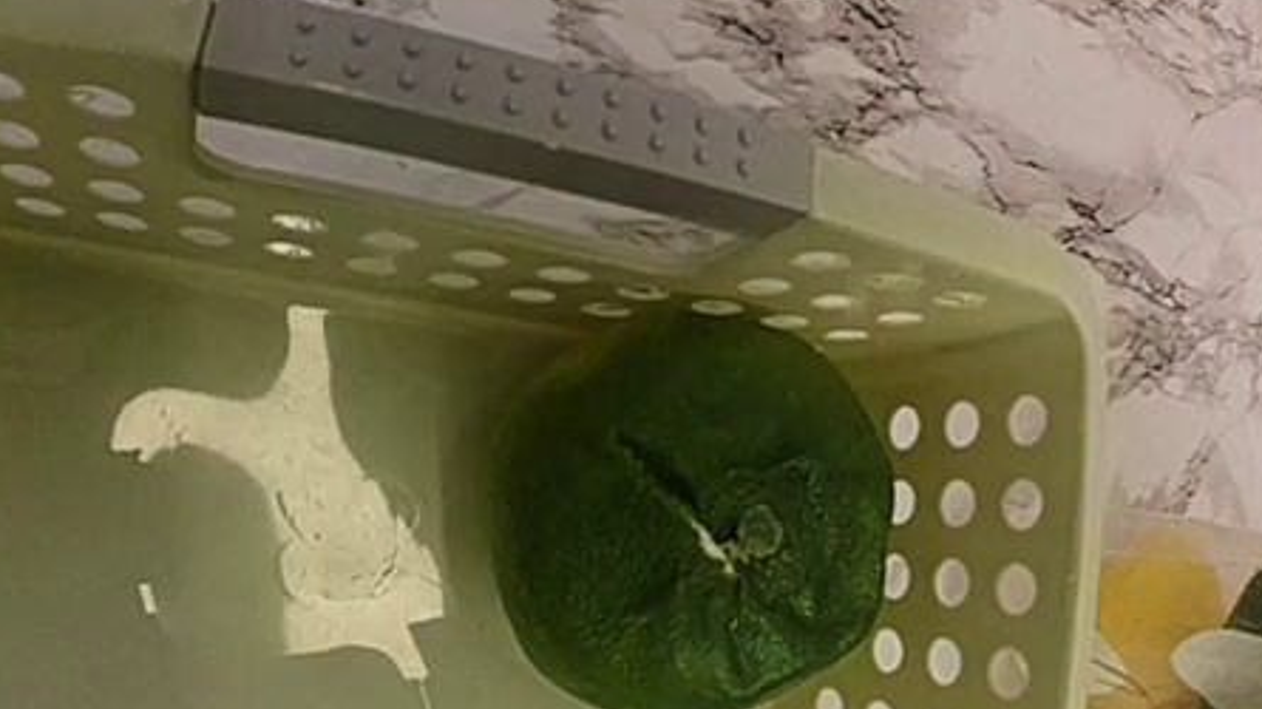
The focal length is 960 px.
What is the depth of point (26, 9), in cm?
8.7
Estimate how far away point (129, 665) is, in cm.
15.2
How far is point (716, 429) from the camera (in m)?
0.15
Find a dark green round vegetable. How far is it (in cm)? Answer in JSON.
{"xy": [693, 480], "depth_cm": 14.3}
